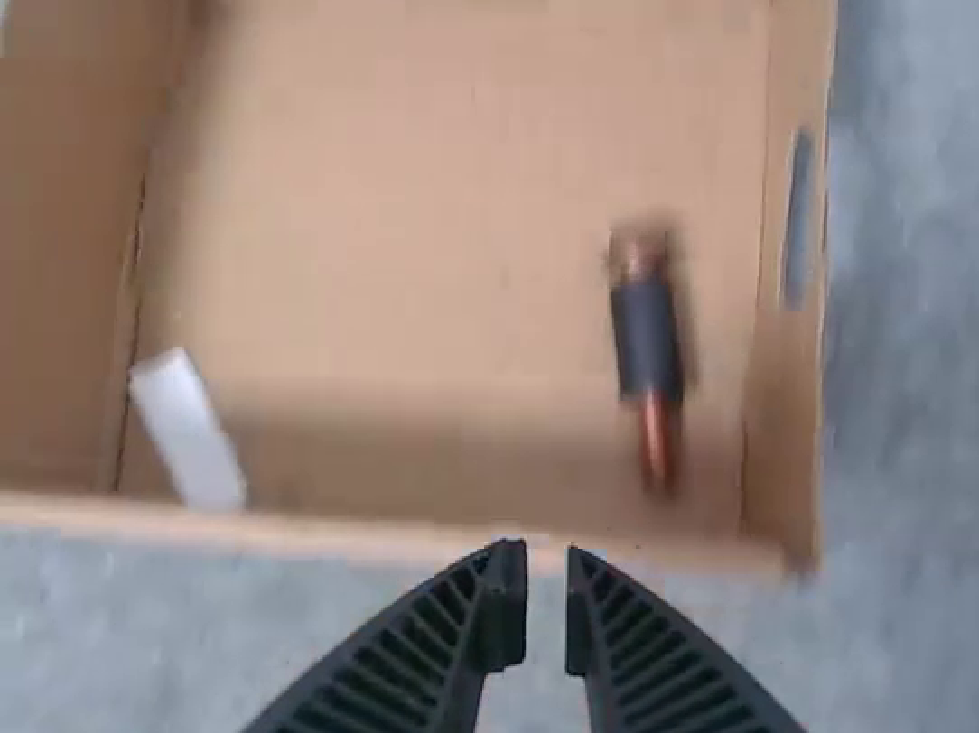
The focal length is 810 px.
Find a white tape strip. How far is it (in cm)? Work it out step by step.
Position in the image: (186, 430)
Edges: (157, 453), (220, 422)
Apparent span = √((220 − 157)² + (453 − 422)²) = 70 px
Real span ≈ 2.0 cm
Depth = focal length × real span / apparent span = 810 × 2.0 / 70 = 23.1 cm
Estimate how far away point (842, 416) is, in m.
0.231
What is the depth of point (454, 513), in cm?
23.1
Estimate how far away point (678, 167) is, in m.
0.242
